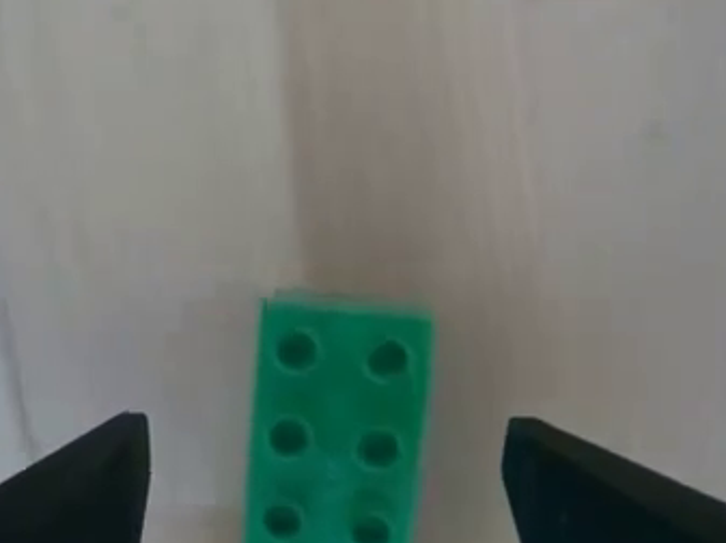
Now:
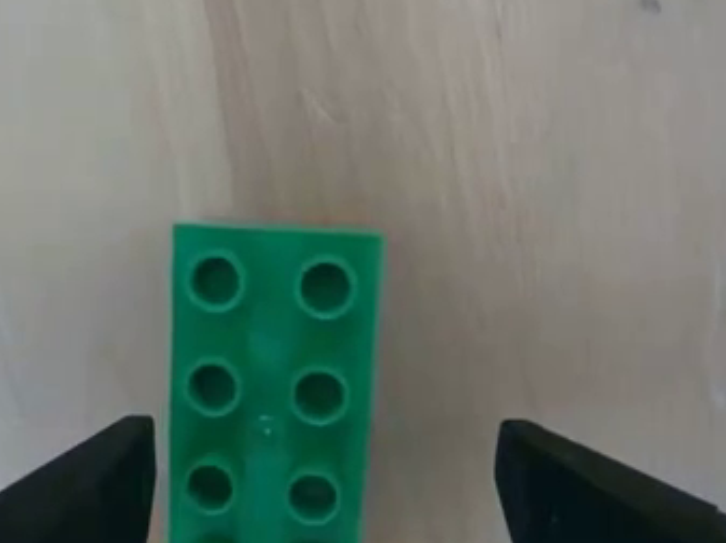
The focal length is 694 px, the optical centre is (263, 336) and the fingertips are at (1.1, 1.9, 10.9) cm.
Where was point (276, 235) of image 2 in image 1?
[350, 318]
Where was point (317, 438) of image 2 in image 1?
[374, 484]
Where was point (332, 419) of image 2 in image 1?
[388, 469]
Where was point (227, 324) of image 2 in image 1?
[304, 387]
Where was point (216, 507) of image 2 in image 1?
[285, 538]
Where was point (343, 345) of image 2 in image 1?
[400, 410]
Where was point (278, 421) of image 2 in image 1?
[343, 469]
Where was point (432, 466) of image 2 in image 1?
[469, 512]
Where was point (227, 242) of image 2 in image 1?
[309, 321]
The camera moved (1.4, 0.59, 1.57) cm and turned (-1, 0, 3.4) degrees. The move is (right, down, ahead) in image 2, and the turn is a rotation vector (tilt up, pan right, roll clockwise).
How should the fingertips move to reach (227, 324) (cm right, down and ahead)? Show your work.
Same point in image 1: (304, 387)
Lens distortion: small
With the camera's turn undone = (304, 387) rotated by (1, 0, -3.4) degrees = (307, 372)
Shift in x = 307 - 227 = 80 px
Pixels from centre = 307 - 263 = 44 px
Depth = (focal length * move right - pixels from centre * move ahead) / shift = (694 * 1.4 - 44 * 1.57) / 80 = (971.6 - 69.08) / 80 = 902.52 / 80 = 11.3 cm
Right of the camera = (x - centre x) * depth / focal length = (227 - 263) * 11.3 / 694 = -0.6 cm
Down from the camera = (y - centre y) * depth / focal length = (324 - 336) * 11.3 / 694 = -0.2 cm
From the fingertips = (right, down, depth) - fingertips = (-0.6, -0.2, 11.3) - (1.1, 1.9, 10.9) = (-1.7, -2.1, 0.4) cm
Between the fingers? maybe
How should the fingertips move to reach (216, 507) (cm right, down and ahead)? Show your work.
Same point in image 1: (285, 538)
Lens distortion: small
With the camera's turn undone = (285, 538) rotated by (1, 0, -3.4) degrees = (296, 523)
Shift in x = 296 - 216 = 80 px
Pixels from centre = 296 - 263 = 33 px
Depth = (focal length * move right - pixels from centre * move ahead) / shift = (694 * 1.4 - 33 * 1.57) / 80 = (971.6 - 51.81) / 80 = 919.79 / 80 = 11.5 cm
Right of the camera = (x - centre x) * depth / focal length = (216 - 263) * 11.5 / 694 = -0.8 cm
Down from the camera = (y - centre y) * depth / focal length = (507 - 336) * 11.5 / 694 = 2.8 cm
From the fingertips = (right, down, depth) - fingertips = (-0.8, 2.8, 11.5) - (1.1, 1.9, 10.9) = (-1.9, 0.9, 0.6) cm
Between the fingers? maybe
